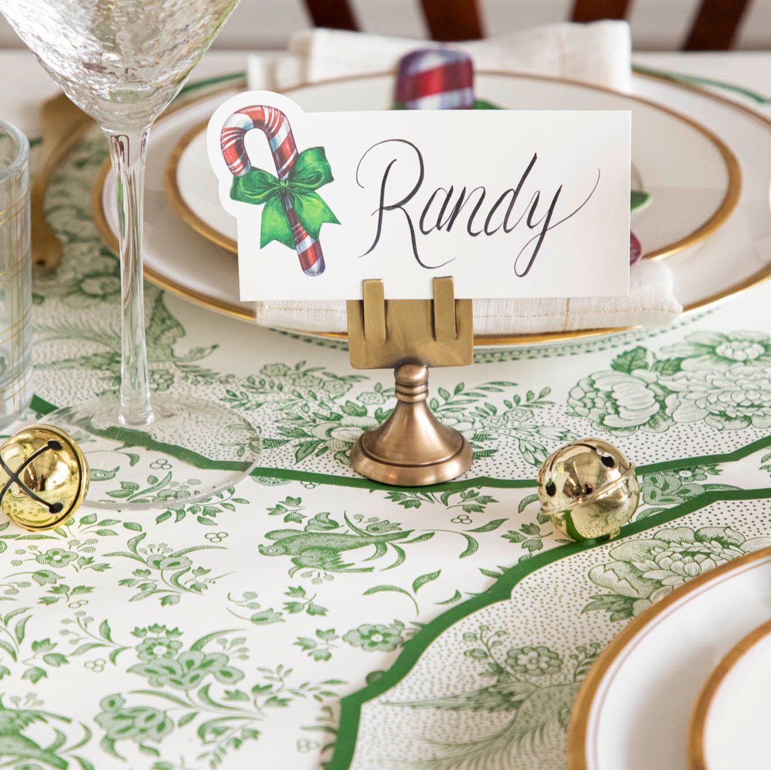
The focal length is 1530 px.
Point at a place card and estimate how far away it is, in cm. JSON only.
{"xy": [423, 199], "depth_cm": 47.3}
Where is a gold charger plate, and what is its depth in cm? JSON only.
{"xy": [479, 341], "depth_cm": 52.0}
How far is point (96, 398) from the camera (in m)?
0.55
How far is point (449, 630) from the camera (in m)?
0.45
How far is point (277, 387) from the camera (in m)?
0.55
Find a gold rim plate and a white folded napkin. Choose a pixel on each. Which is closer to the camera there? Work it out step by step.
Gold rim plate: pixel (654, 254), depth ~ 53.8 cm
White folded napkin: pixel (507, 55), depth ~ 72.1 cm
Comparison: 53.8 < 72.1
Closer: gold rim plate
